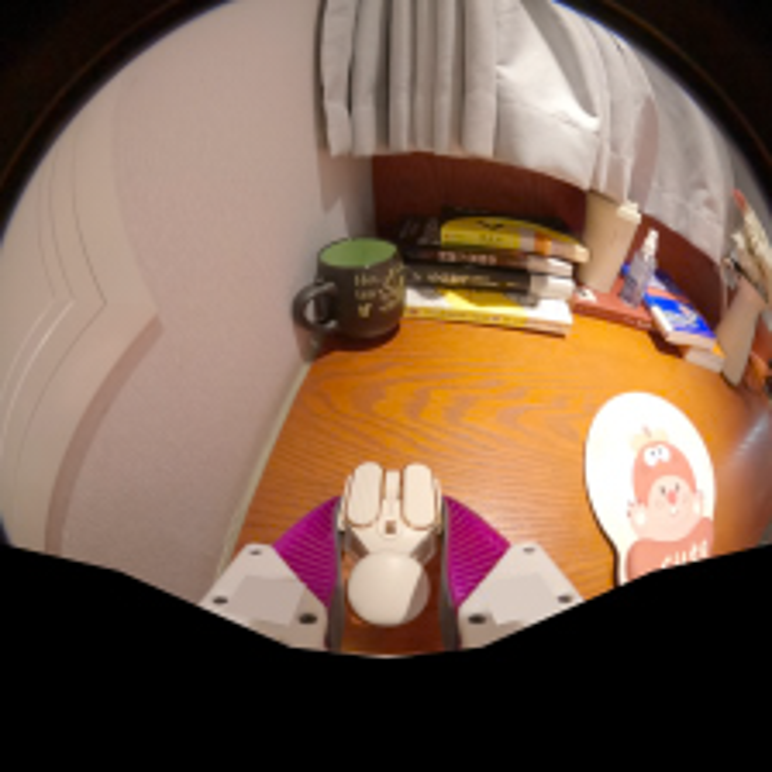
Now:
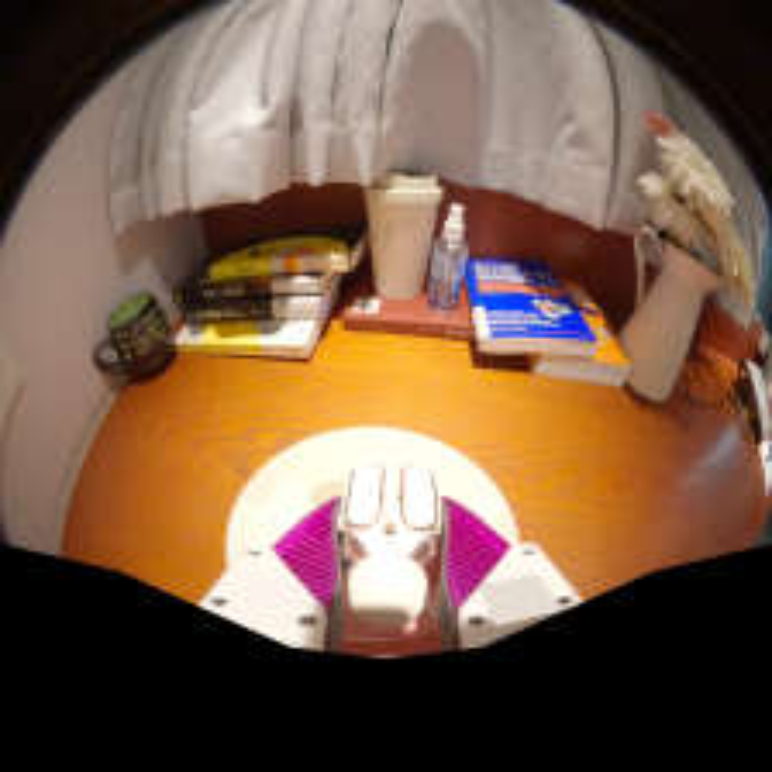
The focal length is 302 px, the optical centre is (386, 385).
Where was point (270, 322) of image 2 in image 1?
[524, 297]
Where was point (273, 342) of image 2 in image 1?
[540, 317]
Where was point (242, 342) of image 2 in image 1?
[506, 313]
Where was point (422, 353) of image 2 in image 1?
[629, 338]
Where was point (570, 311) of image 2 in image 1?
[696, 316]
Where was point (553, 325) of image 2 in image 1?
[694, 325]
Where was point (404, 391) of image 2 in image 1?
[636, 367]
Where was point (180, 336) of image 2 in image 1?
[409, 297]
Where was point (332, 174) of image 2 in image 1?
[604, 185]
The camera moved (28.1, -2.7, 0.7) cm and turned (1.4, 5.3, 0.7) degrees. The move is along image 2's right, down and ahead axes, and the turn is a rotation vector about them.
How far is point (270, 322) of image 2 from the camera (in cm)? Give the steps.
Same point in image 1: (524, 297)
Lens distortion: too large to triangulate
Depth ~ 34.9 cm
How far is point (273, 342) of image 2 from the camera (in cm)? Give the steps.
Same point in image 1: (540, 317)
Lens distortion: too large to triangulate
Depth ~ 32.9 cm
